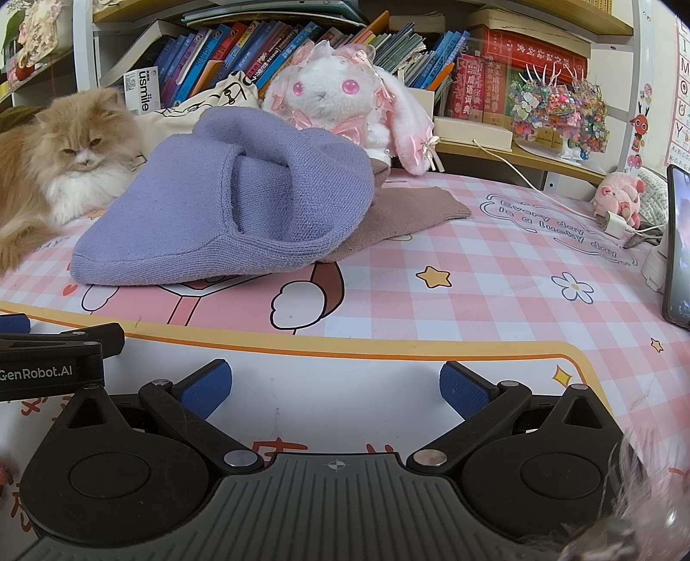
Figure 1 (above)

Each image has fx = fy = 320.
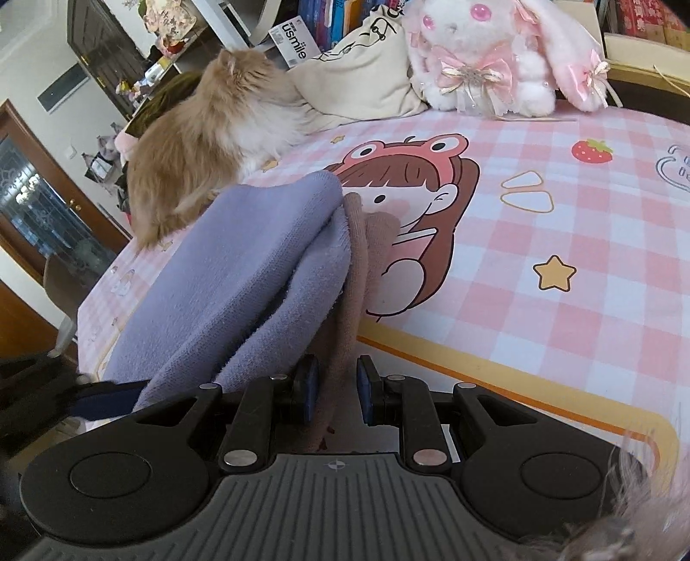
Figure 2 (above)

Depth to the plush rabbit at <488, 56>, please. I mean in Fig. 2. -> Maybe 217 millimeters.
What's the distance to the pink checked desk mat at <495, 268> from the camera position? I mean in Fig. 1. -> The pink checked desk mat at <495, 268> sits about 231 millimeters away.
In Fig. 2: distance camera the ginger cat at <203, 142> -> I'd estimate 429 millimeters.
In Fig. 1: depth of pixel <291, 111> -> 343 millimeters or so.
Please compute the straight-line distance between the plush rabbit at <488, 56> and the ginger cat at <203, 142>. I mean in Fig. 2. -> I get 403 millimeters.
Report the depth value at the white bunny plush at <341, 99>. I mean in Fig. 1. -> Depth: 313 millimeters.
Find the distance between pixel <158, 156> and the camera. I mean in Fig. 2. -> About 447 millimeters from the camera.
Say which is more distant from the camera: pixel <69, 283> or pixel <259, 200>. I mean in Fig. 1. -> Pixel <69, 283> is the more distant one.
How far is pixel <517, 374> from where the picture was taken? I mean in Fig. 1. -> It's 152 millimeters away.
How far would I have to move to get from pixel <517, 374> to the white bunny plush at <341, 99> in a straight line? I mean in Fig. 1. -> Best guess: 316 millimeters.
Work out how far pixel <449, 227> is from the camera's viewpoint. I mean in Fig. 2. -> I'd estimate 206 millimeters.
